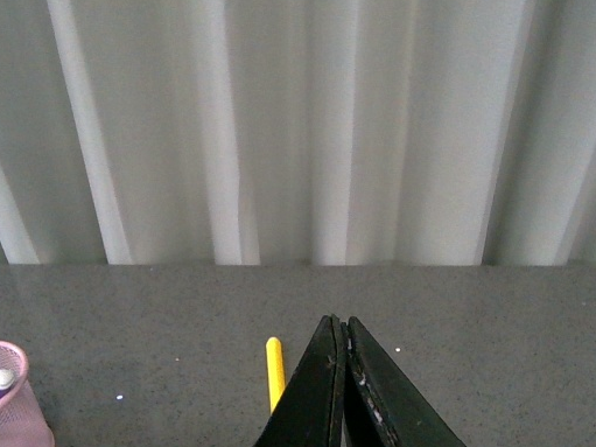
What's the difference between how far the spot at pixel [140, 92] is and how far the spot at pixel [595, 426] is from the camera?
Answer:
0.14 metres
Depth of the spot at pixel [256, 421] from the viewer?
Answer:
0.42 metres
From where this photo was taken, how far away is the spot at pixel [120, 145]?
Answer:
0.56 metres
